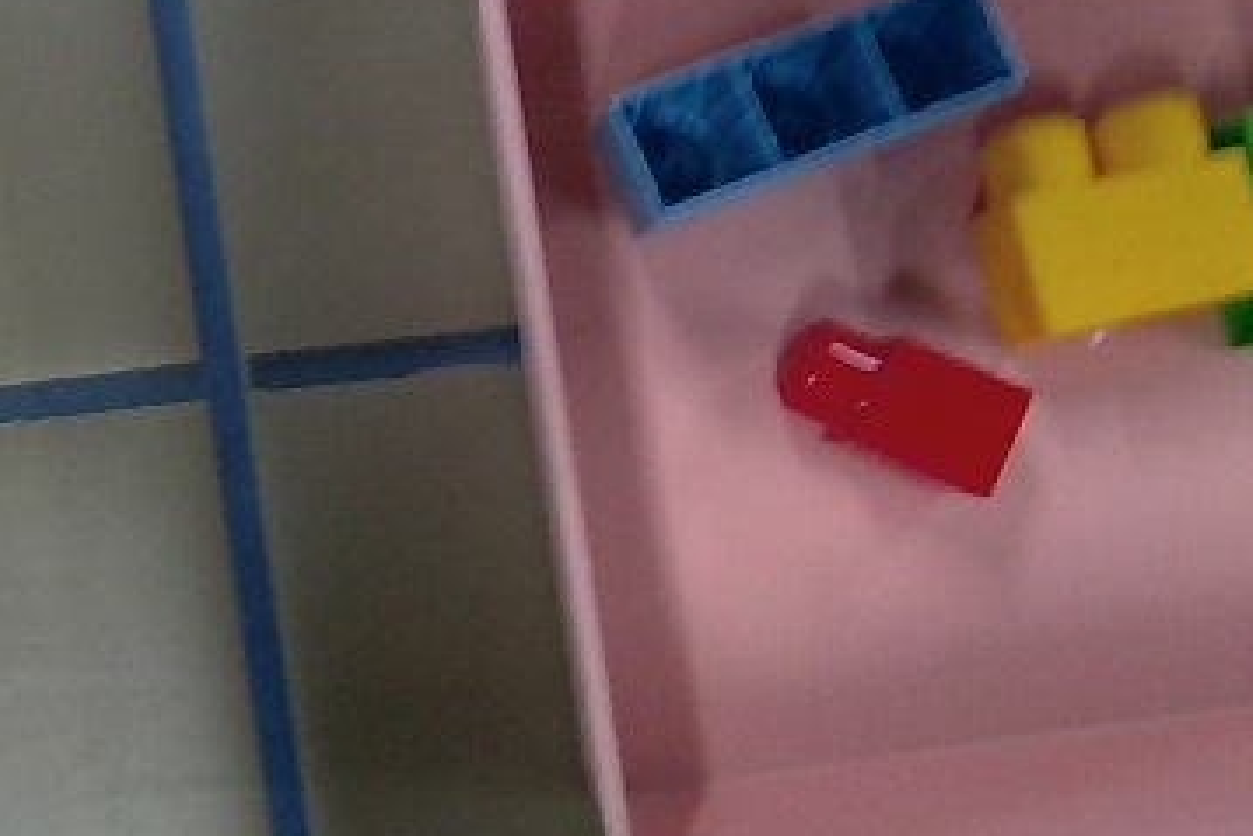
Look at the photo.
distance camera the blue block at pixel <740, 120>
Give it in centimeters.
40 centimeters
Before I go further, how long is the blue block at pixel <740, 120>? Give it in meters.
0.10 meters
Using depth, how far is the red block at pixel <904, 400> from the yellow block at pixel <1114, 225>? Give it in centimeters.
7 centimeters
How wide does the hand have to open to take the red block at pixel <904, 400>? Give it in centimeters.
3 centimeters
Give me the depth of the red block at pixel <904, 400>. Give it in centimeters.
41 centimeters
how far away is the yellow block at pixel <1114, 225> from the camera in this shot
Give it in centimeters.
41 centimeters
